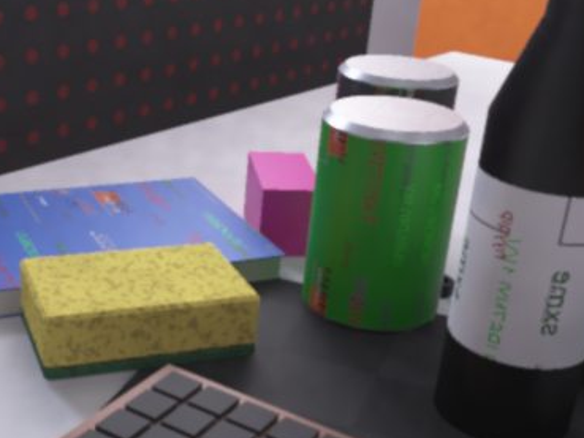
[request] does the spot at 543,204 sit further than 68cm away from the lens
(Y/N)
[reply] N.
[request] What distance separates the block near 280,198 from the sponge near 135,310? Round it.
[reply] Approx. 17cm.
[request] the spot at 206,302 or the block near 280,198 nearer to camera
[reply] The spot at 206,302.
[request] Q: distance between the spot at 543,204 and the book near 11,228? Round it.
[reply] Approx. 31cm.
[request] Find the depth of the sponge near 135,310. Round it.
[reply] Approx. 43cm.
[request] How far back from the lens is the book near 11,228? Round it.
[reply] Approx. 55cm.
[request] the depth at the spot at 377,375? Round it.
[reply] Approx. 46cm.
